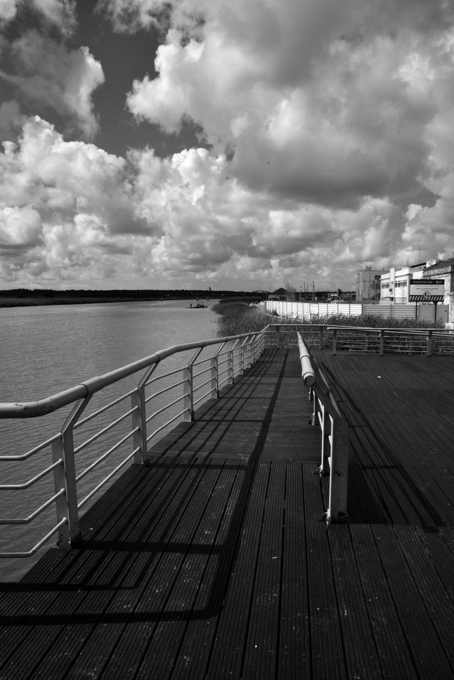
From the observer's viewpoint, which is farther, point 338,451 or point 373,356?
point 373,356

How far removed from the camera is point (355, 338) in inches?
828

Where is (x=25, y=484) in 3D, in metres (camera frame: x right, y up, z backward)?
(-1.12, -0.80, -2.37)

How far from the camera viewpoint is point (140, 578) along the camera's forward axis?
244 cm

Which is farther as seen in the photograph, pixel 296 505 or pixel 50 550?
pixel 296 505

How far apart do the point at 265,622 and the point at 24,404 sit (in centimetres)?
165

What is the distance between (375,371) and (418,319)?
2570cm

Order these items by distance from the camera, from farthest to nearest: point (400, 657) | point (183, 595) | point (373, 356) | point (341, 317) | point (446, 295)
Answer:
1. point (446, 295)
2. point (341, 317)
3. point (373, 356)
4. point (183, 595)
5. point (400, 657)

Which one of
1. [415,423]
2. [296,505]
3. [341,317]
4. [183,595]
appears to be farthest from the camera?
[341,317]

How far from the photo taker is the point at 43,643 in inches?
78.2

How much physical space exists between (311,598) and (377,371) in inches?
346

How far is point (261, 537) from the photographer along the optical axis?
286 cm

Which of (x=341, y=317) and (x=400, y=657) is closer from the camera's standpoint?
(x=400, y=657)

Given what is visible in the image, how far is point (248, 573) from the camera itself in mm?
2473

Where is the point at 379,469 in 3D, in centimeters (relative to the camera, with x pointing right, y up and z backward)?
(146, -124, -409)

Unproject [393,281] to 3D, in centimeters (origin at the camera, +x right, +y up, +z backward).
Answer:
(3061, 1069, -7862)

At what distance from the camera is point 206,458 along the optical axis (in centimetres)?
433

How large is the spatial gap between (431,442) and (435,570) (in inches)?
105

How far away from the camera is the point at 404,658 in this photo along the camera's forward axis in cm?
190

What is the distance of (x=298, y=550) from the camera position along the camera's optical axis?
2.70 metres

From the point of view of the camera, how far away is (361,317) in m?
26.7

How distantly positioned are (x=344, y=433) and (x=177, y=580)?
1.36 metres

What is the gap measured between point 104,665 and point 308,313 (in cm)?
3473
